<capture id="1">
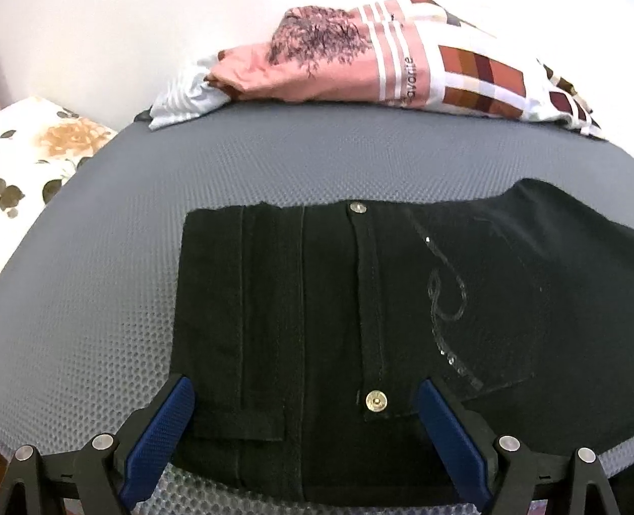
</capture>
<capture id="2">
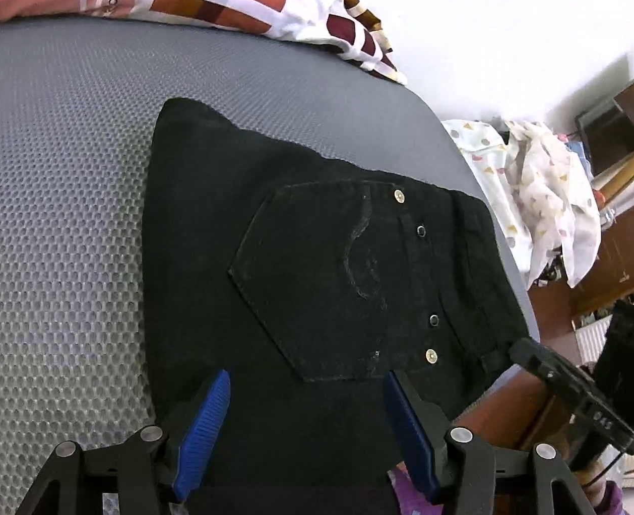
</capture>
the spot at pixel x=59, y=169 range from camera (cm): 14.4
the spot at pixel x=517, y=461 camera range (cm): 6.0
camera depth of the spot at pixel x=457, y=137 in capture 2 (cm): 83.9
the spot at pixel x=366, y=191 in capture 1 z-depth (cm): 27.8
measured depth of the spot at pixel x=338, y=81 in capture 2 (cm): 41.7
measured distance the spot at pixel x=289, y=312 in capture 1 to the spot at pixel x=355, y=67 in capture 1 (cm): 39.8
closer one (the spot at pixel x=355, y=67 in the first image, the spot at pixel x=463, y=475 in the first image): spot at pixel x=463, y=475 in the first image
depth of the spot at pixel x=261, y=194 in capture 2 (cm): 16.8
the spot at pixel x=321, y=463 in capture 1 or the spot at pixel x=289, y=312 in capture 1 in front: spot at pixel x=321, y=463 in capture 1
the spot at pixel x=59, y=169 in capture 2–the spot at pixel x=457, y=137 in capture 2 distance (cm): 97.2
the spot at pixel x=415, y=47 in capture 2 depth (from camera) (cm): 61.0
